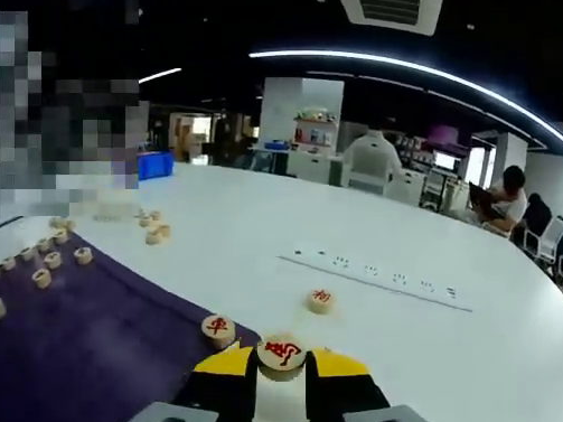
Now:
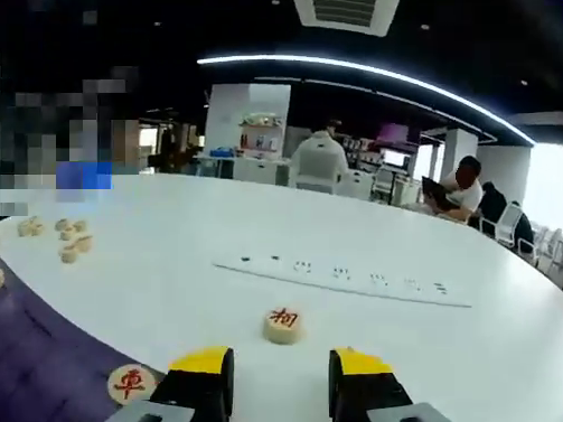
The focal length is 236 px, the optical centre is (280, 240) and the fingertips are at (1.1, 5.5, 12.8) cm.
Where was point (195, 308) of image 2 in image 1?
[257, 284]
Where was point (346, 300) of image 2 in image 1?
[371, 292]
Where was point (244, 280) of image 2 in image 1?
[295, 267]
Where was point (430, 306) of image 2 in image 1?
[441, 306]
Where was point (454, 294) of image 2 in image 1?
[462, 299]
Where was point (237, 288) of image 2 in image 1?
[289, 273]
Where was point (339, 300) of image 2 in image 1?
[364, 290]
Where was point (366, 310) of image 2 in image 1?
[383, 301]
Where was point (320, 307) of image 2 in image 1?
[349, 293]
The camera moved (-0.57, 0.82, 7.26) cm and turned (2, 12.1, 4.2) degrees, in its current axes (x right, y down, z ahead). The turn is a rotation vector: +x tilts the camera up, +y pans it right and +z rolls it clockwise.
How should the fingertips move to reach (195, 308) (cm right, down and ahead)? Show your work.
In image 1: (257, 284)
Lens distortion: too large to triangulate
Depth by eye ≈ 16.5 cm
Right of the camera ≈ -6.4 cm
Down from the camera ≈ 5.2 cm
From the fingertips = (right, down, depth) - fingertips = (-6.4, 5.2, 16.5) - (1.1, 5.5, 12.8) = (-7.5, -0.3, 3.7) cm
Between the fingers? no
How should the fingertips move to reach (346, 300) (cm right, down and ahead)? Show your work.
In image 1: (371, 292)
Lens distortion: too large to triangulate
Depth by eye ≈ 20.1 cm
Right of the camera ≈ 5.9 cm
Down from the camera ≈ 5.4 cm
From the fingertips = (right, down, depth) - fingertips = (5.9, 5.4, 20.1) - (1.1, 5.5, 12.8) = (4.8, -0.1, 7.3) cm
Between the fingers? no
